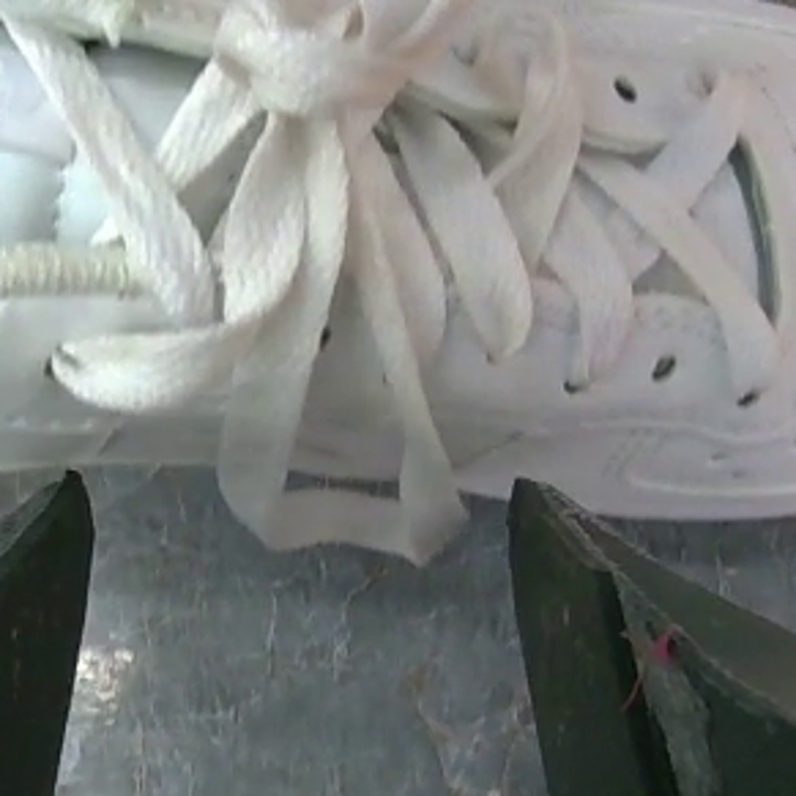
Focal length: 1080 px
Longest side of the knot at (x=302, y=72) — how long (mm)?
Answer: about 21 mm
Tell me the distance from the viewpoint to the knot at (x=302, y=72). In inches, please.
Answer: about 4.4 in
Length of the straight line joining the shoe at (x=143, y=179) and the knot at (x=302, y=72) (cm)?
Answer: about 2.0 cm
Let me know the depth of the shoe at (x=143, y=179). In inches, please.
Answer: about 4.4 in
